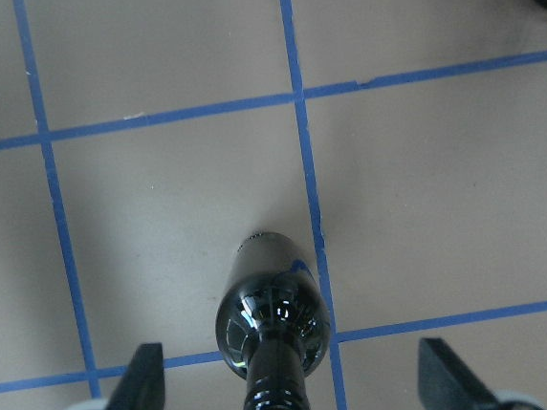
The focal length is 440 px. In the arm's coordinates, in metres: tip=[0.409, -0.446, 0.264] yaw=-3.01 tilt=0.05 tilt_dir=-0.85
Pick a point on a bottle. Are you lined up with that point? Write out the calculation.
Bottle: at (273, 309)
Where the gripper would land: (281, 276)
Gap right in the image ≈ -0.005 m
Gap up in the image ≈ -0.015 m
Image right, in the arm's axes = (cos(yaw), sin(yaw)) = (cos(-3.01), sin(-3.01)) = (-0.991, -0.131)
Image up, in the arm's axes = (-sin(yaw), cos(yaw)) = (0.131, -0.991)
Move = gap right · image right + gap up · image up = -0.005 · (-0.991, -0.131) + (-0.015) · (0.131, -0.991) = (0.003, 0.016) m
Target = tip + move = (0.409, -0.446) + (0.003, 0.016) = (0.412, -0.430) m
Distance to move = √(0.003² + 0.016²) = 0.016 m
Lined up (within 0.02 m)? 0.016 < 0.02, so yes
